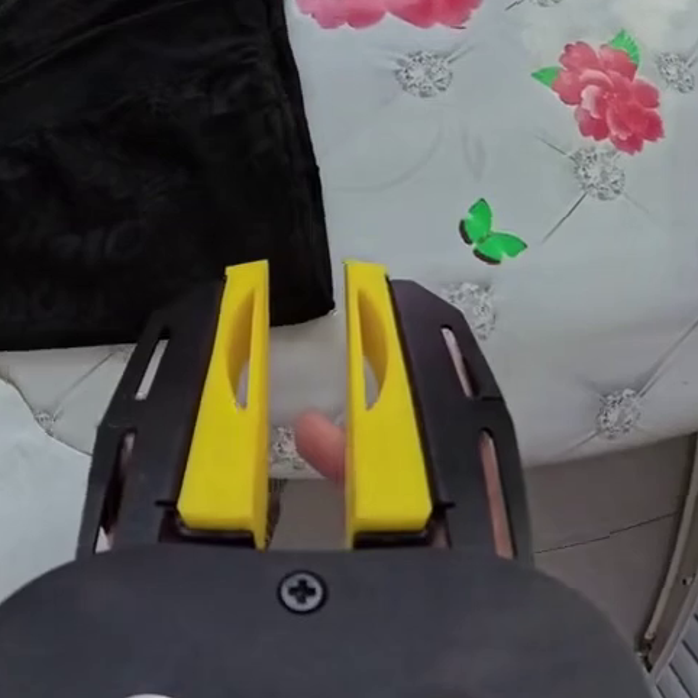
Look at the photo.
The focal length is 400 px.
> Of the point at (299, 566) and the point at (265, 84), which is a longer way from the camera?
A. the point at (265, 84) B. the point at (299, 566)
A.
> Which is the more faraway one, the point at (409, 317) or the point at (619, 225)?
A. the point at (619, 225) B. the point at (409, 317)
A.
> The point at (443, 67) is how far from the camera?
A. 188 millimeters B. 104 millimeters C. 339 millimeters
A.
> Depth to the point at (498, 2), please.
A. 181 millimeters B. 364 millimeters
A.
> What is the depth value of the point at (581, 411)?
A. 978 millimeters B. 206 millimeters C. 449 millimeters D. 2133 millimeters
B.
